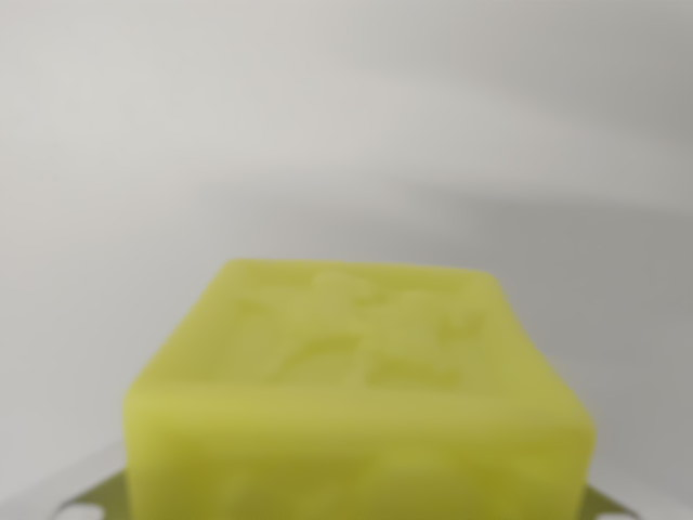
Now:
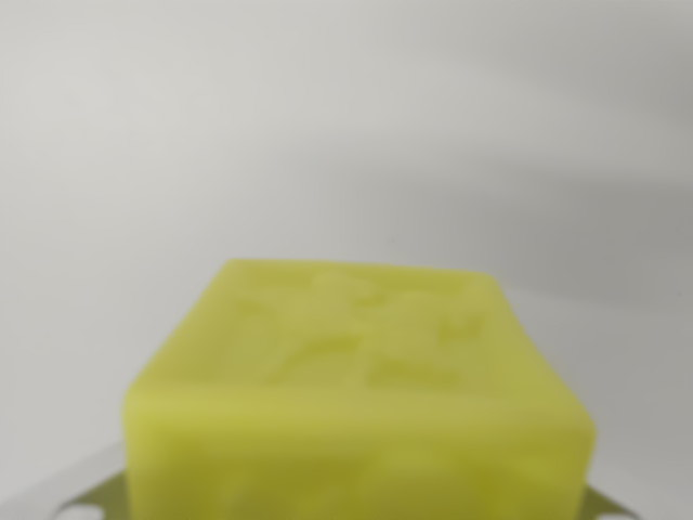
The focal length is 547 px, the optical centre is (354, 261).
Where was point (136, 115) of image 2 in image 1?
[57, 121]
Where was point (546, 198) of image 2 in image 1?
[609, 231]
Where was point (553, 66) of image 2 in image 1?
[625, 54]
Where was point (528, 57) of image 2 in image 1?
[591, 41]
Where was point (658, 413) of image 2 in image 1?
out of view
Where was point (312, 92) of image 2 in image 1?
[294, 89]
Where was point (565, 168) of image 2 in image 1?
[637, 191]
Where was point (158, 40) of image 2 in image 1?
[83, 19]
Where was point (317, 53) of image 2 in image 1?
[301, 36]
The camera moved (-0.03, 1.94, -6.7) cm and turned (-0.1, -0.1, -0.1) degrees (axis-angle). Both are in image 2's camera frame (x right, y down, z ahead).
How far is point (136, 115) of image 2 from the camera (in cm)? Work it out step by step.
In image 1: (57, 121)
Lens distortion: small
Corrected for the turn = (57, 121) rotated by (0.1, 0.1, 0.1) degrees = (58, 120)
Parallax in x = 58 − 136 = -78 px
Pixels from centre = 58 − 354 = -296 px
Depth = (focal length × move right − pixels from centre × move ahead) / parallax = (547 × (-0.03) − (-296) × (-6.7)) / (-78) = (-16.41 − 1983.2) / (-78) = -1999.61 / (-78) = 25.6 cm
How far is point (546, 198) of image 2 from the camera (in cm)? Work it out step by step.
In image 1: (609, 231)
Lens distortion: small
Corrected for the turn = (609, 231) rotated by (0.1, 0.1, 0.1) degrees = (610, 230)
Parallax in x = 610 − 546 = 64 px
Pixels from centre = 610 − 354 = 256 px
Depth = (focal length × move right − pixels from centre × move ahead) / parallax = (547 × (-0.03) − 256 × (-6.7)) / 64 = (-16.41 − (-1715.2)) / 64 = 1698.79 / 64 = 26.5 cm
